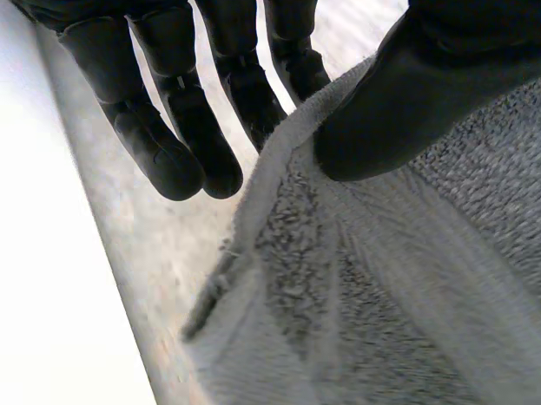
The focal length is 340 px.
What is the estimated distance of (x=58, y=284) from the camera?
18.73 inches

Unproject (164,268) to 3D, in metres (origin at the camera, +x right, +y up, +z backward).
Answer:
(-0.188, -0.117, -0.605)

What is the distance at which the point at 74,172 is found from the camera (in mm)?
733

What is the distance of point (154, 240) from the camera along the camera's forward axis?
0.637 m

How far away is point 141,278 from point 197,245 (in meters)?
0.114

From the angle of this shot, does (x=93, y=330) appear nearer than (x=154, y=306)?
Yes

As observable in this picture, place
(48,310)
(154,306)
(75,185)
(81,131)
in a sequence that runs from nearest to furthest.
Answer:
(48,310)
(154,306)
(75,185)
(81,131)

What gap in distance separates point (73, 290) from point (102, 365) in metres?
0.118

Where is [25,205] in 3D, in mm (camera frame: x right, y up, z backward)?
(-373, -4, -518)

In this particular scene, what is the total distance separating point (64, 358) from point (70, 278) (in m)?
0.134

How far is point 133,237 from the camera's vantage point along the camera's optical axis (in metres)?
0.650

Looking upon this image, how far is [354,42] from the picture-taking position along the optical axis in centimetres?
73.1

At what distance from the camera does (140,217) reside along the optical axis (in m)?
0.669

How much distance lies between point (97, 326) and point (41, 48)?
94.8 cm

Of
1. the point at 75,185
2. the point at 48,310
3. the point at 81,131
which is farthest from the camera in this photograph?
the point at 81,131

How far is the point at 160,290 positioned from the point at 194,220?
0.446ft

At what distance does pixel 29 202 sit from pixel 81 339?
0.773ft

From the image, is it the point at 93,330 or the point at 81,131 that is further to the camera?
the point at 81,131

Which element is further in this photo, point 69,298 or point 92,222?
point 92,222

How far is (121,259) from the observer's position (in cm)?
63.3

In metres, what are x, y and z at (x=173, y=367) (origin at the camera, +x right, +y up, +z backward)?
(-0.151, -0.256, -0.525)

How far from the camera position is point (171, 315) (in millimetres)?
563

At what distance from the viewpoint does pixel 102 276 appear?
587 millimetres
